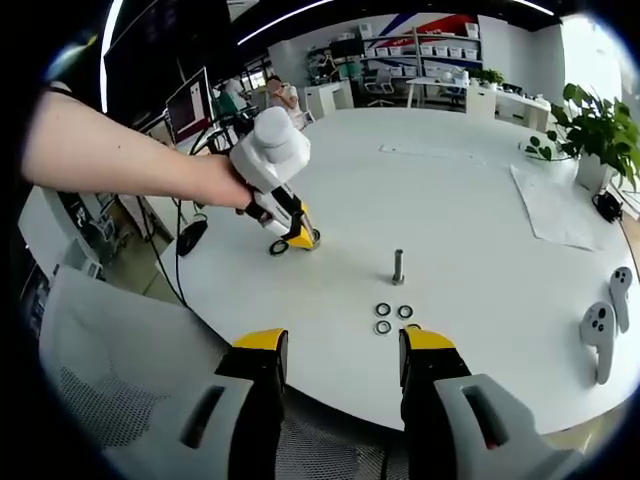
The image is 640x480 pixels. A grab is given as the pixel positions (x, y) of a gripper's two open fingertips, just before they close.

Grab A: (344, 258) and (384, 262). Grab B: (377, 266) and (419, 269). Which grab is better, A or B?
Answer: B

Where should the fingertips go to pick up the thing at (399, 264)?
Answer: [[389, 272], [407, 262]]

